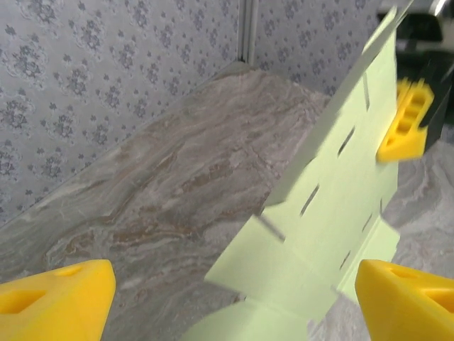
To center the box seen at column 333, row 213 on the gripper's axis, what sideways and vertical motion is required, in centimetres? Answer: right: 7.2 centimetres; down: 4.3 centimetres
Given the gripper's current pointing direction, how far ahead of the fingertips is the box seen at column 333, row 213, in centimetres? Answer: approx. 10.0 centimetres
